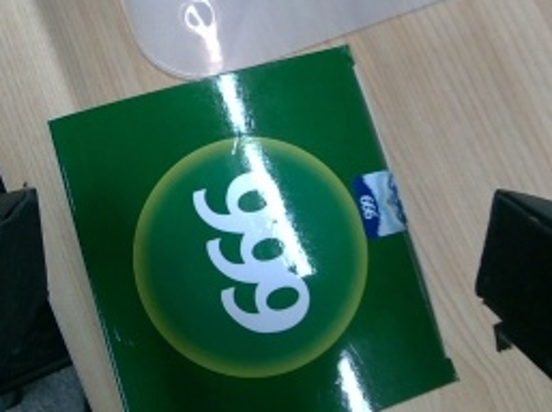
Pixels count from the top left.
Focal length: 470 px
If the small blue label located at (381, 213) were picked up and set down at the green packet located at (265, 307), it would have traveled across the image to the left.
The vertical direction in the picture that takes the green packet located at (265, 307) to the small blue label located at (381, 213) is up.
